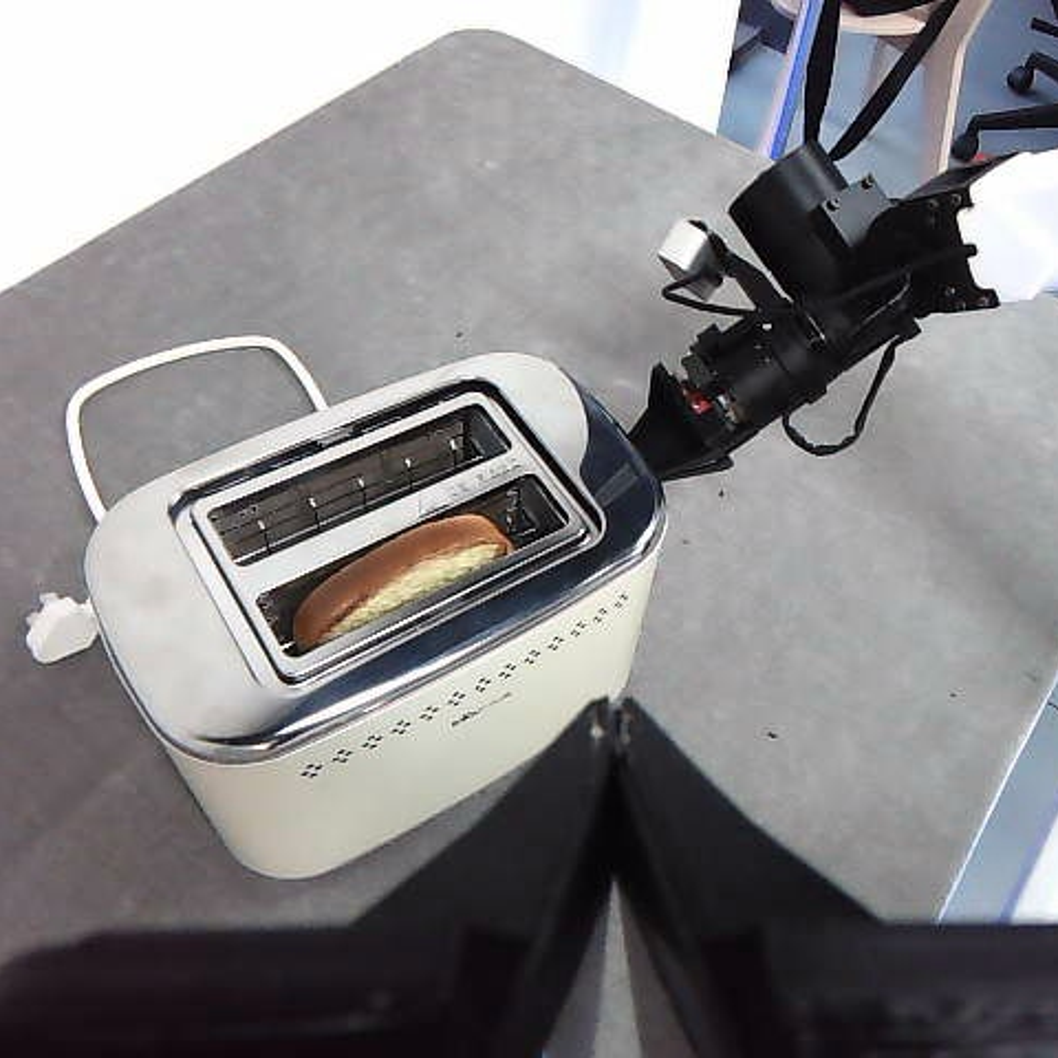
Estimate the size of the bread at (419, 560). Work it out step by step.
Actual size: about 9.7 cm
Edges: (293, 624), (492, 525)
Apparent size = sqrt((492 - 293)^2 + (624 - 525)^2) = 222 px
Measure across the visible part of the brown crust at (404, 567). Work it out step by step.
Actual size: about 9.6 cm
Edges: (293, 621), (491, 525)
Apparent size = sqrt((491 - 293)^2 + (621 - 525)^2) = 220 px
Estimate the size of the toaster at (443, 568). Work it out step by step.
Actual size: about 24.3 cm
Edges: (149, 724), (642, 464)
Apparent size = sqrt((642 - 149)^2 + (724 - 464)^2) = 557 px
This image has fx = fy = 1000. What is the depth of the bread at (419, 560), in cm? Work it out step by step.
Distance from the camera = focal length * actual size / apparent size = 1000 * 9.7 / 222 = 43.7 cm
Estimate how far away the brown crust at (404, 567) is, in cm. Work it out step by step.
Distance from the camera = focal length * actual size / apparent size = 1000 * 9.6 / 220 = 43.6 cm
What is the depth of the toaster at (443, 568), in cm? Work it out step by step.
Distance from the camera = focal length * actual size / apparent size = 1000 * 24.3 / 557 = 43.6 cm
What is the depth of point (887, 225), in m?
0.505
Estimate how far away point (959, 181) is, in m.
0.479
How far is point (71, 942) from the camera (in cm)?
50.2
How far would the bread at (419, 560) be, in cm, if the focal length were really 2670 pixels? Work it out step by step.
Distance from the camera = focal length * actual size / apparent size = 2670 * 9.7 / 222 = 116.7 cm
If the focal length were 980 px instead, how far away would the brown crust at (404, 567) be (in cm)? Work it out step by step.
Distance from the camera = focal length * actual size / apparent size = 980 * 9.6 / 220 = 42.8 cm
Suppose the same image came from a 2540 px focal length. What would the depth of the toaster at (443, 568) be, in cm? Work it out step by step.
Distance from the camera = focal length * actual size / apparent size = 2540 * 24.3 / 557 = 110.8 cm
